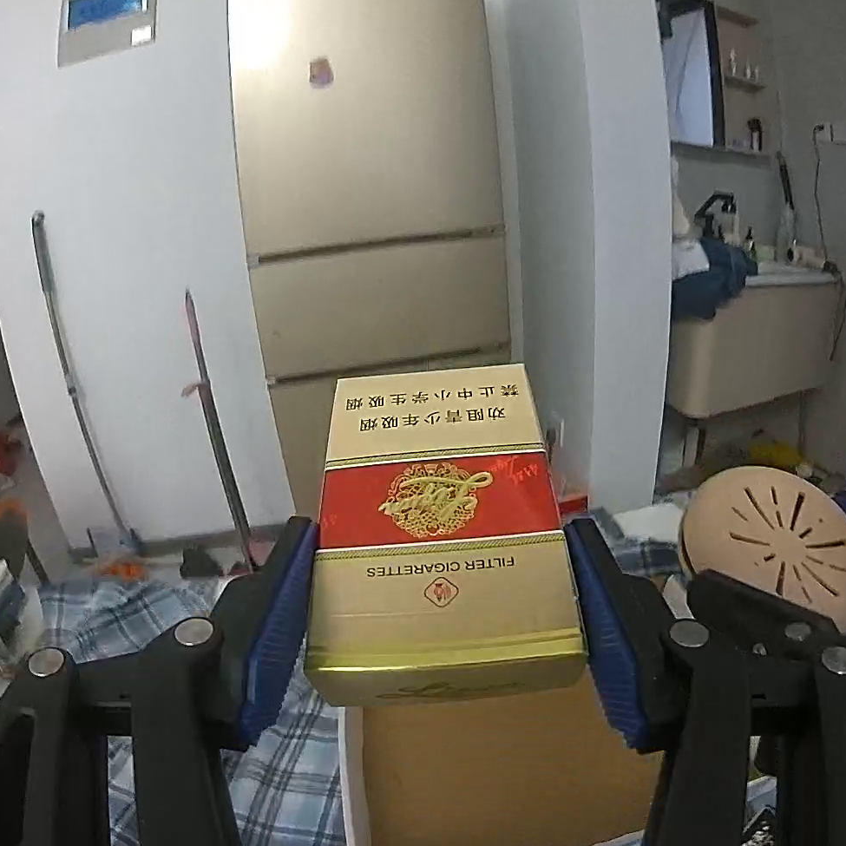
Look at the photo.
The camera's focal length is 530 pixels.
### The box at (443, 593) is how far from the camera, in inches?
The camera is 4.1 in from the box at (443, 593).

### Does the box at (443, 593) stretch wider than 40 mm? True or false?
true

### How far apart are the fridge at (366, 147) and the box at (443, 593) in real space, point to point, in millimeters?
Just about 996 mm.

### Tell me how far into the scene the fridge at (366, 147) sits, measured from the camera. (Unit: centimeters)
Close to 94.8 cm.

